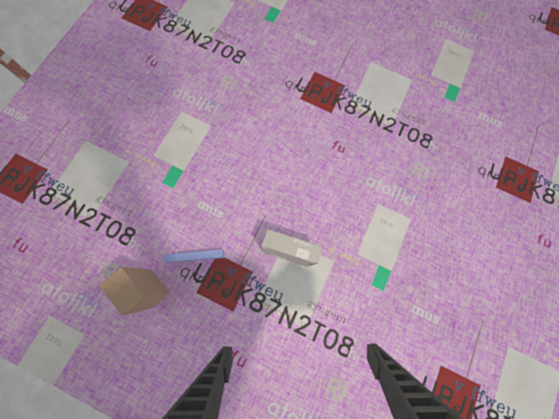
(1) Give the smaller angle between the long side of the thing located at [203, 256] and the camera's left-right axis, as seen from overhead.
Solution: 6 deg
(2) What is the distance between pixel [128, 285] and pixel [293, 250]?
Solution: 7.5 inches
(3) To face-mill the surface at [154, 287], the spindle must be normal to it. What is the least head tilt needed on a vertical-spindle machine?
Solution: 90 deg
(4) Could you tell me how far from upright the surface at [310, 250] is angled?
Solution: 90 deg
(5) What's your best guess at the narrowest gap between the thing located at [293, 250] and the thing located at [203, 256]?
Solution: 2.2 inches
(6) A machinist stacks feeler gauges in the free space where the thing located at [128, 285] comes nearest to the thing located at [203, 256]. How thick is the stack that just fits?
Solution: 0.9 inches
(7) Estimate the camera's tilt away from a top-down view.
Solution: 14 deg
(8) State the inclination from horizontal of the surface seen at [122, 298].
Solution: 0 deg
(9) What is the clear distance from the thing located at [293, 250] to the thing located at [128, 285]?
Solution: 5.6 inches
